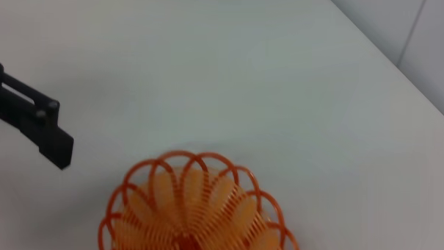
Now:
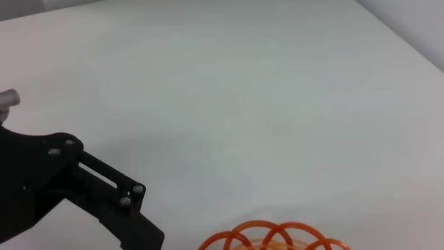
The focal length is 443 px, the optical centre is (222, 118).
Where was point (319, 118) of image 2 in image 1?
[247, 66]
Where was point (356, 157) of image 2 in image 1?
[274, 102]
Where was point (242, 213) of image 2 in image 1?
[171, 147]
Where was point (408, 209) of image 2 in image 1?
[311, 146]
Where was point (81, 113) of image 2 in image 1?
[23, 52]
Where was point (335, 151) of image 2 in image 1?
[257, 96]
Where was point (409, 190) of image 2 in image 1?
[314, 131]
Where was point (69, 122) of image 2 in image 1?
[12, 60]
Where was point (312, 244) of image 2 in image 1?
[223, 170]
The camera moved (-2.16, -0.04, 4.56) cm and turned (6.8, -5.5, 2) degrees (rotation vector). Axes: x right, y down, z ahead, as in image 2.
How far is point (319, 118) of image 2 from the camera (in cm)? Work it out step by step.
Match in image 1: (247, 66)
Lens distortion: small
Without the rotation = (247, 66) rotated by (-6.8, 5.5, -2) degrees = (289, 117)
Parallax in x = 289 - 319 = -30 px
Pixels from centre = 289 - 222 = 67 px
Depth = (focal length * move right - pixels from centre * move ahead) / parallax = (443 * (-2.16) - 67 * 4.56) / (-30) = (-956.88 - 305.52) / (-30) = -1262.4 / (-30) = 42.1 cm
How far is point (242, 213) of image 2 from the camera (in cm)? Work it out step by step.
Match in image 1: (171, 147)
Lens distortion: small
Without the rotation = (171, 147) rotated by (-6.8, 5.5, -2) degrees = (215, 201)
Parallax in x = 215 - 242 = -27 px
Pixels from centre = 215 - 222 = -7 px
Depth = (focal length * move right - pixels from centre * move ahead) / parallax = (443 * (-2.16) - (-7) * 4.56) / (-27) = (-956.88 - (-31.92)) / (-27) = -924.96 / (-27) = 34.3 cm
